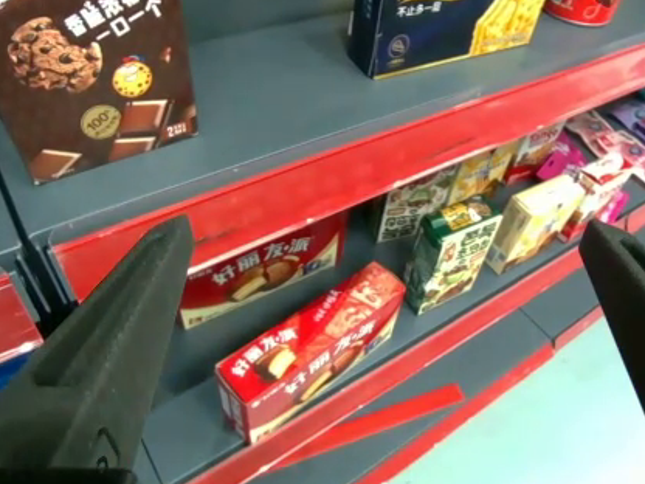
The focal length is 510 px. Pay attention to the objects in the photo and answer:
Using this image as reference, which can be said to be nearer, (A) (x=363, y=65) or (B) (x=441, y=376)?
(A) (x=363, y=65)

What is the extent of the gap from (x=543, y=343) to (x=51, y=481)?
1.065 metres

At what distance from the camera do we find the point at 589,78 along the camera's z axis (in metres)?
0.384

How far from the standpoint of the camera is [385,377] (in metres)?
0.615

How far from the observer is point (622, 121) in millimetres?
855

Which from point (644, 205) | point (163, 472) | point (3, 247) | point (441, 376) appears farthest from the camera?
point (441, 376)

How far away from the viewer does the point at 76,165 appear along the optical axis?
254 mm

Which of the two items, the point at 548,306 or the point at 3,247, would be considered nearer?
the point at 3,247

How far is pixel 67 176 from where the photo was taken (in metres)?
0.256

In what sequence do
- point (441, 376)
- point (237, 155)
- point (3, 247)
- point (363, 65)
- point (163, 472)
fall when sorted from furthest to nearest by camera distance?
1. point (441, 376)
2. point (163, 472)
3. point (363, 65)
4. point (237, 155)
5. point (3, 247)

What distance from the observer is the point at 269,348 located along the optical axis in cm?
50.4

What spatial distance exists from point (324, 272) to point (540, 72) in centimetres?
39.9

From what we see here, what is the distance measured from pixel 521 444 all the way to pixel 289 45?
1114mm

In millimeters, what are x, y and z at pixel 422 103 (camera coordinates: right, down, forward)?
(63, -87, 317)

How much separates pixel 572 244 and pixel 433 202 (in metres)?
0.221

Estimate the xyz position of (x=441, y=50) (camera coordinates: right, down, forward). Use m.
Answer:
(0.081, -0.130, 0.341)

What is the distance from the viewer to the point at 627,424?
118.7 centimetres

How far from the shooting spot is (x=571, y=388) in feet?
4.057

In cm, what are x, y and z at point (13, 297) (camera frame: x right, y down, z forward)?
(-13.2, 2.4, 22.6)

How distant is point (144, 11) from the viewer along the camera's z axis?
22.3 cm

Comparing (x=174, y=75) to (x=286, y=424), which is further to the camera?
(x=286, y=424)

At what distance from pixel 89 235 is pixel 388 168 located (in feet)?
0.557

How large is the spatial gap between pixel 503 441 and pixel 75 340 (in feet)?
4.060
